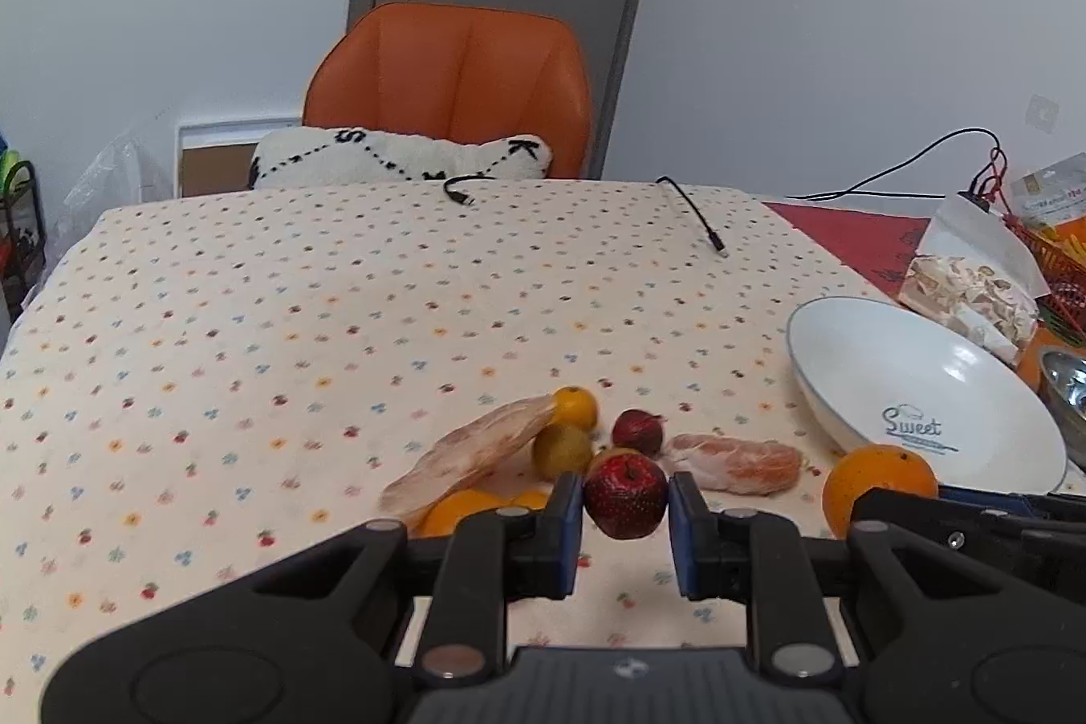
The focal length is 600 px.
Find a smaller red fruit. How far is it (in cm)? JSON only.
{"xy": [638, 431], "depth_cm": 27.8}
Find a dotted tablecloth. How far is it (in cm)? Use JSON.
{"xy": [275, 322], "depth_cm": 31.0}
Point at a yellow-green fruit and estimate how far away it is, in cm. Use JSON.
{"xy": [562, 449], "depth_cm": 25.2}
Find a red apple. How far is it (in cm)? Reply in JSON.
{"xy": [626, 495], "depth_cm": 14.0}
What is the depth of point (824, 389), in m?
0.36
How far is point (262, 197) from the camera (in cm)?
44.7
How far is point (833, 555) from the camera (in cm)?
9.4
